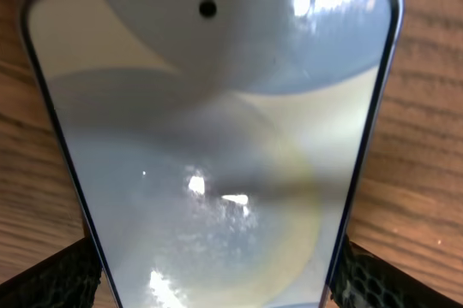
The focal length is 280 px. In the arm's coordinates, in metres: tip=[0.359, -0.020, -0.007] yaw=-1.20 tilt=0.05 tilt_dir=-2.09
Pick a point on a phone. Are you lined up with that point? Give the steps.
Phone: pixel (212, 95)
Spot straight below the gripper: (216, 252)
Error right in the picture ≈ -0.001 m
Error up in the picture ≈ 0.055 m
Picture right, in the arm's axes = (cos(yaw), sin(yaw)) = (cos(-1.20), sin(-1.20)) = (0.362, -0.932)
Picture up, in the arm's axes = (-sin(yaw), cos(yaw)) = (0.932, 0.362)
Move = error right · picture right + error up · picture up = -0.001 · (0.362, -0.932) + 0.055 · (0.932, 0.362) = (0.051, 0.021) m
Goal = tip + move = (0.359, -0.020) + (0.051, 0.021) = (0.410, 0.001) m
Distance to move = √(0.051² + 0.021²) = 0.055 m
Lined up (within 0.02 m)? 0.055 ≥ 0.02, so no
